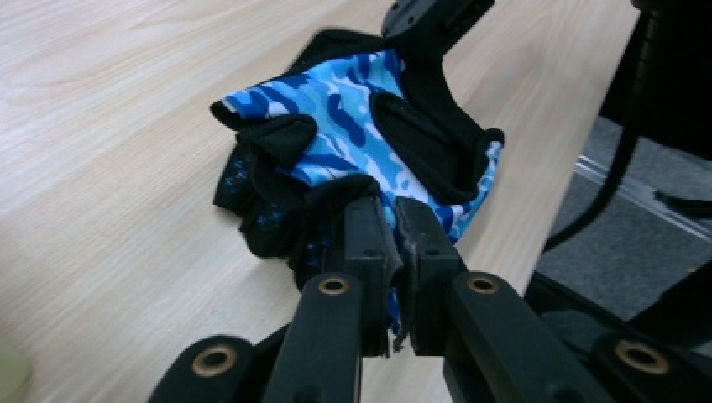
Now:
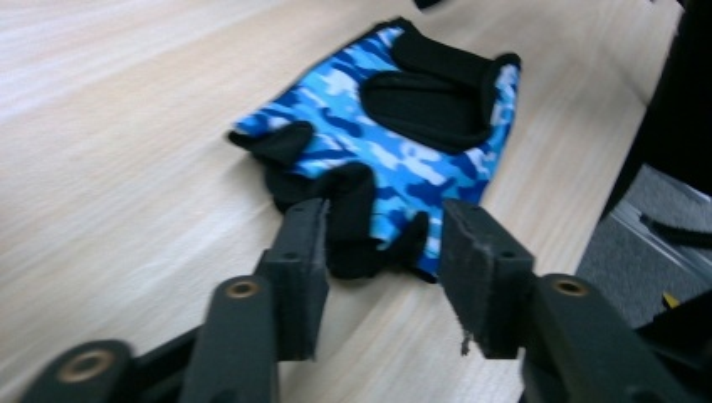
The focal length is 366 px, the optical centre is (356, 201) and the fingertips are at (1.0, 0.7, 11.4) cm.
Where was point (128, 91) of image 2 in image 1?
[129, 159]
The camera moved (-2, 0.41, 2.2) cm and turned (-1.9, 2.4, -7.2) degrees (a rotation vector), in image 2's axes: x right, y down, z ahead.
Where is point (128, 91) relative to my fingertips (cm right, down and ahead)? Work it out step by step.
Match in image 1: (129, 159)
Lens distortion: small
Without the rotation = (129, 159) rotated by (1.9, -2.4, 7.2) degrees = (114, 115)
Shift in y = 115 - 91 = 24 px
Pixels from centre = 115 - 201 = -86 px
Depth = (focal length × move down - pixels from centre × move ahead) / shift = (366 × 0.41 - (-86) × 2.2) / 24 = (150.06 - (-189.2)) / 24 = 339.26 / 24 = 14.1 cm
Right of the camera = (x - centre x) × depth / focal length = (128 - 356) × 14.1 / 366 = -8.8 cm
Down from the camera = (y - centre y) × depth / focal length = (91 - 201) × 14.1 / 366 = -4.2 cm
Offset = (right, down, depth) - fingertips = (-8.8, -4.2, 14.1) - (1.0, 0.7, 11.4) = (-9.8, -4.9, 2.7) cm
Between the fingers? no
